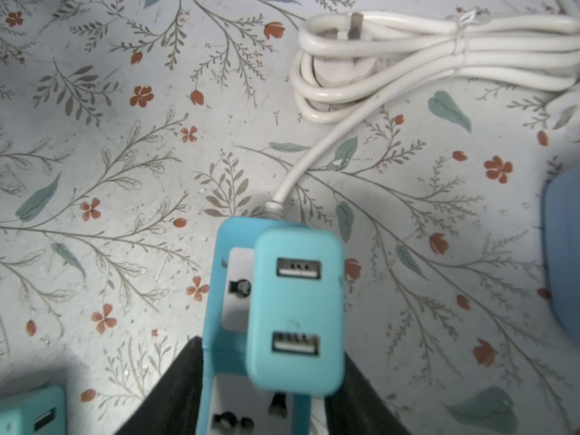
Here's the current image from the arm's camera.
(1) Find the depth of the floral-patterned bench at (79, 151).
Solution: 147 millimetres
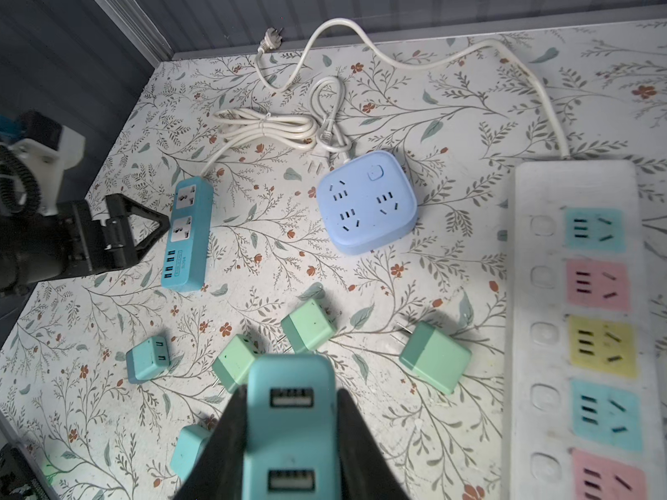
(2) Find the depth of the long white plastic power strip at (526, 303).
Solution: 249 millimetres
